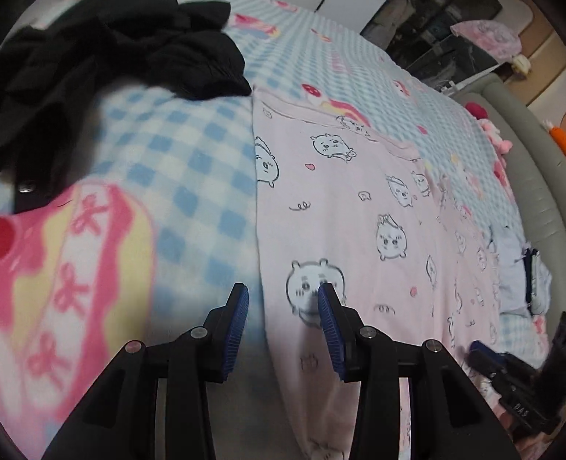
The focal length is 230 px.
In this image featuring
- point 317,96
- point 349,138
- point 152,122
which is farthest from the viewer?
point 317,96

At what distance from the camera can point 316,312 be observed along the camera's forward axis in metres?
0.123

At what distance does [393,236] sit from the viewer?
18.2cm

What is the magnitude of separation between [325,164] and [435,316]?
0.598 feet

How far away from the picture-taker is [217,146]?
139mm

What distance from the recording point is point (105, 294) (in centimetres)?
7.4

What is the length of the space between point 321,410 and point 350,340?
6.5 centimetres

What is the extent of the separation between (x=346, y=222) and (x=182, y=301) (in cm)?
12.4

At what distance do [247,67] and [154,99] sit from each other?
0.138m

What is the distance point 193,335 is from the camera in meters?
0.076

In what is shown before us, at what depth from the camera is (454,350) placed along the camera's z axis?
6.68 inches

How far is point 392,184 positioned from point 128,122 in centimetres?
25.0

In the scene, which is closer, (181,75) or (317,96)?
(181,75)

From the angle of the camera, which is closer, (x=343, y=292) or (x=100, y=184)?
(x=100, y=184)

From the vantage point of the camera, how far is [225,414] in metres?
0.078

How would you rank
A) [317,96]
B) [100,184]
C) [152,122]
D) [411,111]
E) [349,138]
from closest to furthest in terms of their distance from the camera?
1. [100,184]
2. [152,122]
3. [349,138]
4. [317,96]
5. [411,111]

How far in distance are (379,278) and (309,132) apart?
0.143m

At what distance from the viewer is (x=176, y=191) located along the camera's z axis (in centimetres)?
11.3

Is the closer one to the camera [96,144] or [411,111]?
[96,144]

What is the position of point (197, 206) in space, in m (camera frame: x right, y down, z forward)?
(-0.046, -0.013, 0.117)

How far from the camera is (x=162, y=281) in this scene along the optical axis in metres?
0.091

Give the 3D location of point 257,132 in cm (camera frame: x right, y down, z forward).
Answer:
(-2.0, -7.6, 16.4)

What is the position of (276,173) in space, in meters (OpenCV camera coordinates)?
(-0.004, -0.040, 0.157)
